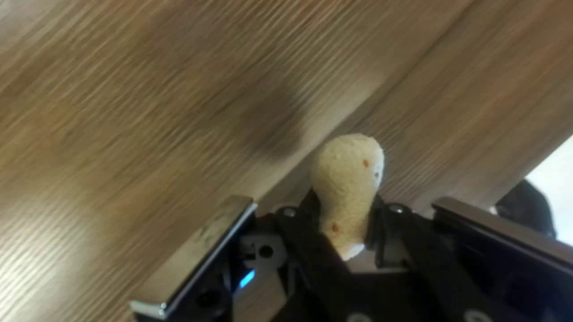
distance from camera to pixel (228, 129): 18.0 cm
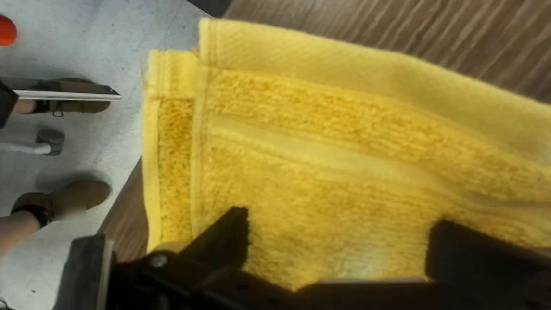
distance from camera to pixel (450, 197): 13.2 cm
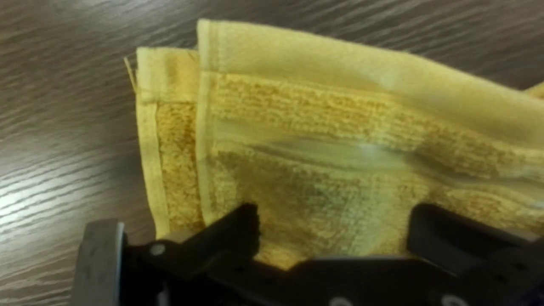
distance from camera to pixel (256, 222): 13.4 cm
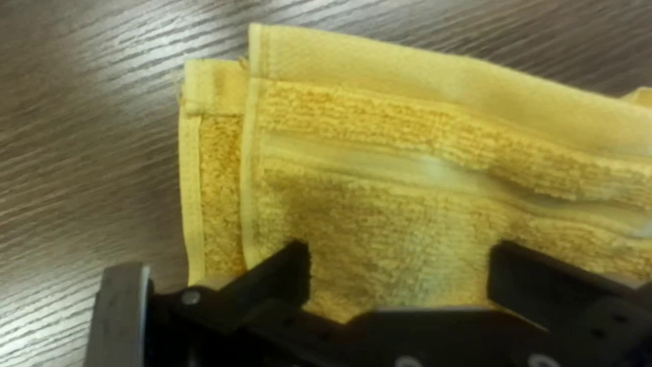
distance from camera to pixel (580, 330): 7.8 cm
